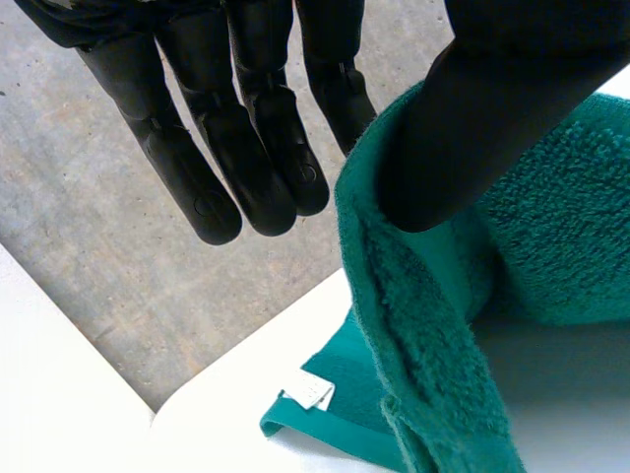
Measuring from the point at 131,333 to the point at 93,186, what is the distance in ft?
0.720

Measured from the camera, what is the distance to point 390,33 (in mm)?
593

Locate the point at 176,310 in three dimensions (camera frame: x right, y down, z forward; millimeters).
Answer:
(-210, 107, 582)

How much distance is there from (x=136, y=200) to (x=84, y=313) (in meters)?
0.181

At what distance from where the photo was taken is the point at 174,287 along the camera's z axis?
57.6 cm

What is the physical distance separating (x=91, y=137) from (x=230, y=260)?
0.256m

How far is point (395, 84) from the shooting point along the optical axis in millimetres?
608

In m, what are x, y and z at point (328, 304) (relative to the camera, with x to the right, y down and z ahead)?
(0.017, 0.088, 0.523)

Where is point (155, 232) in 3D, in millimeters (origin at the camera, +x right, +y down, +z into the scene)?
(-234, -11, 560)

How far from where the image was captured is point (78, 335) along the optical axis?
1.781 feet

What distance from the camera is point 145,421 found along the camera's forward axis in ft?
1.796

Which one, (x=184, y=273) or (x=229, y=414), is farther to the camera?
(x=184, y=273)

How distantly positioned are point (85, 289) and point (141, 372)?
0.494 feet

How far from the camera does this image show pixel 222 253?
0.585 metres

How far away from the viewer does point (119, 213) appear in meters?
0.547

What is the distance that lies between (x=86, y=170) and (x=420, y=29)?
0.541 m

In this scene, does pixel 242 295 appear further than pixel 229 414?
Yes

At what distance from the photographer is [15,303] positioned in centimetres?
47.9

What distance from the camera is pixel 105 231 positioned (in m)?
0.546

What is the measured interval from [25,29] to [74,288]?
345 millimetres
